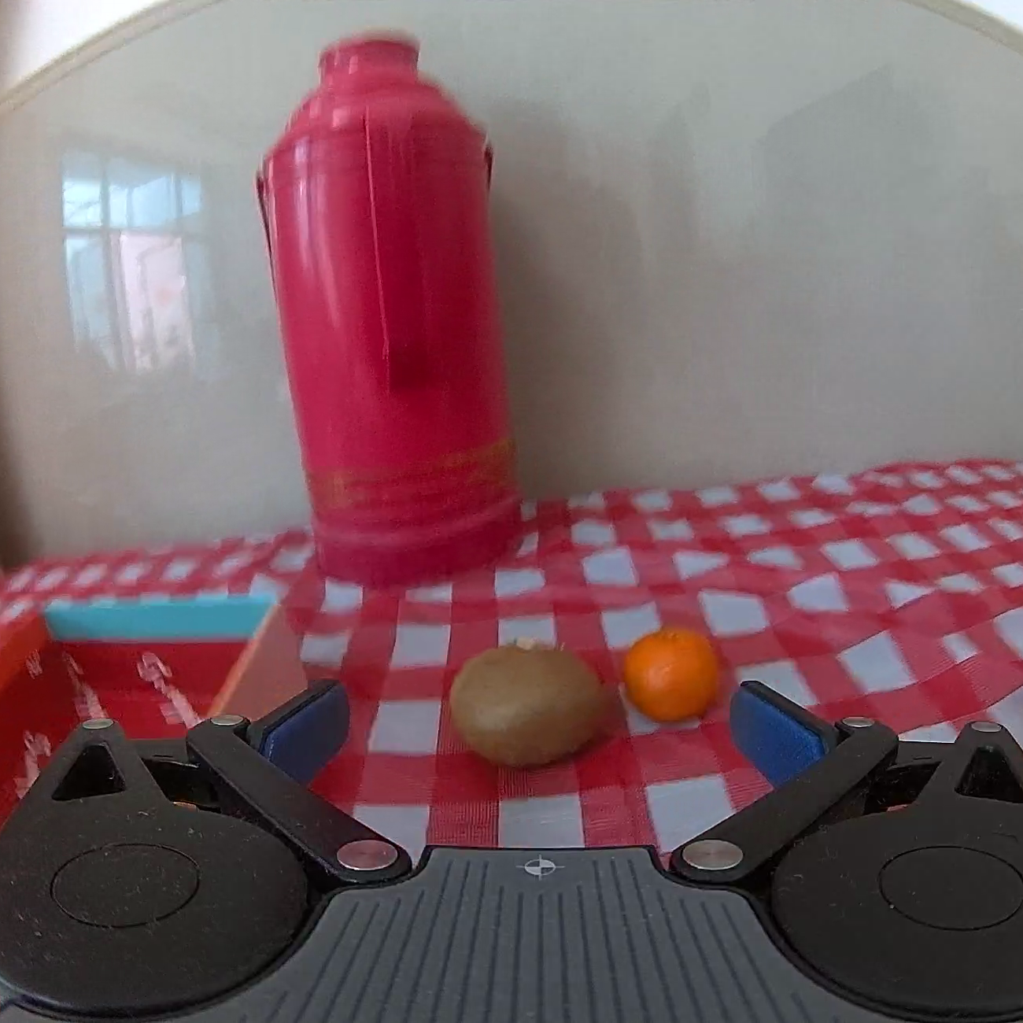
Q1. To grasp the brown kiwi, what opening width is needed?
A1. 61mm

Q2. Which is nearer in depth, the brown kiwi or the tall red thermos?
A2. the brown kiwi

Q3. Now find how far the small orange at (671, 673) is from the tall red thermos at (396, 315).
A3. 212mm

